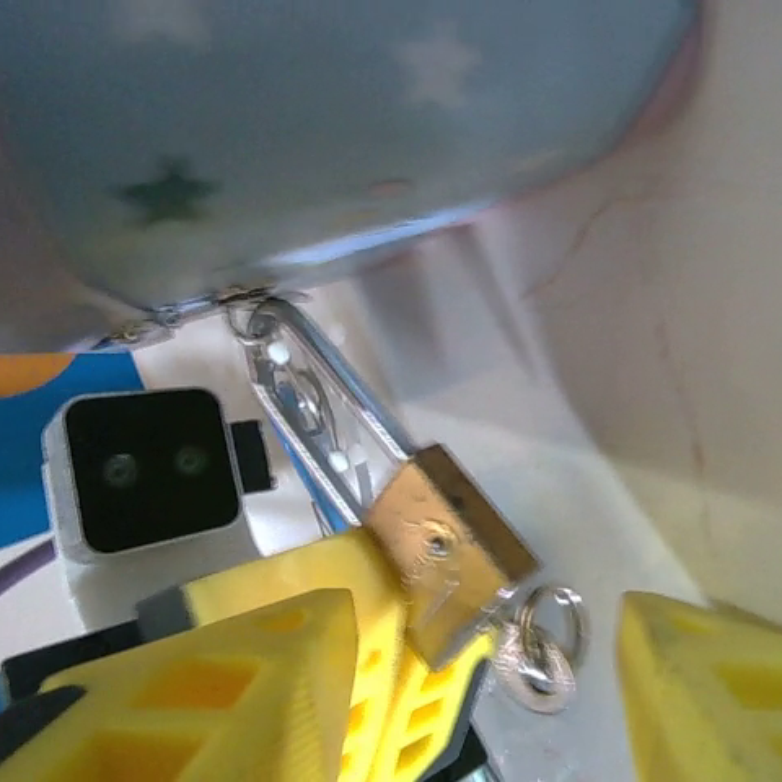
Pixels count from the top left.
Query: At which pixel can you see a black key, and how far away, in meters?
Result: This image doesn't seem to have a black key in it.
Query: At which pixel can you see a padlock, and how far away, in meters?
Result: column 450, row 554, 0.10 m
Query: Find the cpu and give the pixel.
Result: I'd need a view that shows the cpu, and this one doesn't.
